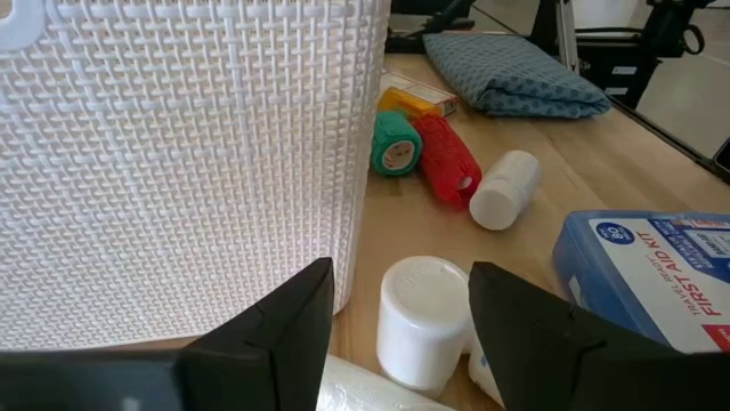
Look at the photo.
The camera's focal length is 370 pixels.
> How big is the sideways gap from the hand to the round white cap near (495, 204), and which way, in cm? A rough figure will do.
9 centimeters to the right, more or less.
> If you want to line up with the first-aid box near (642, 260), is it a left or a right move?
My answer: right.
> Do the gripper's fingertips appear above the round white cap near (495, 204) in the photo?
No.
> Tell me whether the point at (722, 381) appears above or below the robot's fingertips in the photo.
The point at (722, 381) appears below the robot's fingertips in the photo.
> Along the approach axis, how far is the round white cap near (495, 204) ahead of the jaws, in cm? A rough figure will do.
I'd say 17 centimeters.
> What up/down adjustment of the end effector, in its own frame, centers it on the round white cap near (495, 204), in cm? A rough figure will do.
Go 4 centimeters down.
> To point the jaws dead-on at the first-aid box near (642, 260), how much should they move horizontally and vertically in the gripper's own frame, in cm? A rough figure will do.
Move 15 centimeters to the right and 4 centimeters down.
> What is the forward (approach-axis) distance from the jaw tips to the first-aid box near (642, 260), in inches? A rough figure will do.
Close to 4 inches.
